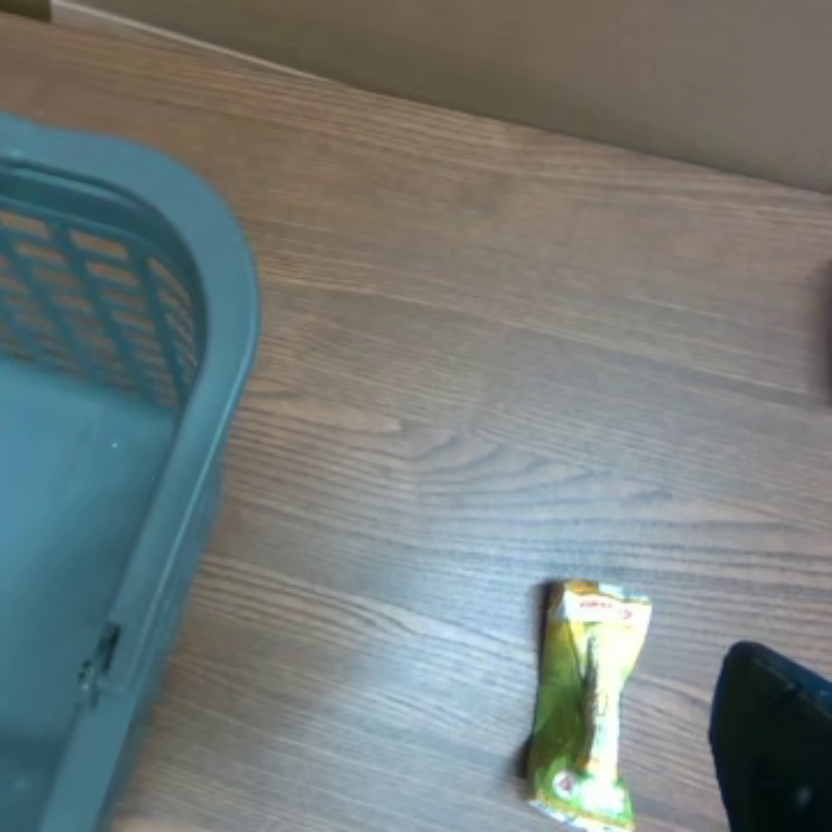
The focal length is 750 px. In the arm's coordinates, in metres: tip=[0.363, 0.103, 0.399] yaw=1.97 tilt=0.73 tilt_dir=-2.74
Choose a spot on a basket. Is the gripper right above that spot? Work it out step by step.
Basket: at (211, 255)
Spot straight below the gripper: (304, 640)
Offset right in the image ≈ -0.031 m
Offset up in the image ≈ 0.126 m
Image right, in the arm's axes = (cos(yaw), sin(yaw)) = (cos(1.97), sin(1.97)) = (-0.389, 0.921)
Image up, in the arm's axes = (-sin(yaw), cos(yaw)) = (-0.921, -0.389)
Move = offset right × image right + offset up × image up = -0.031 × (-0.389, 0.921) + 0.126 × (-0.921, -0.389) = (-0.104, -0.078) m
New position = tip + move = (0.363, 0.103) + (-0.104, -0.078) = (0.259, 0.025) m
Distance to move = √((-0.104)² + (-0.078)²) = 0.130 m
Lined up (within 0.02 m)? 0.130 ≥ 0.02, so no
